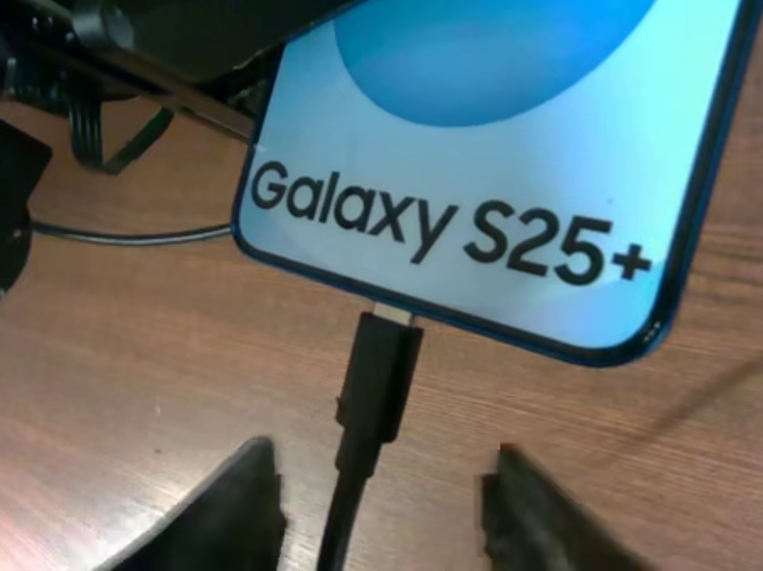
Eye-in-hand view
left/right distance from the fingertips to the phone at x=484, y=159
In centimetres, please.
right: 1.4 centimetres
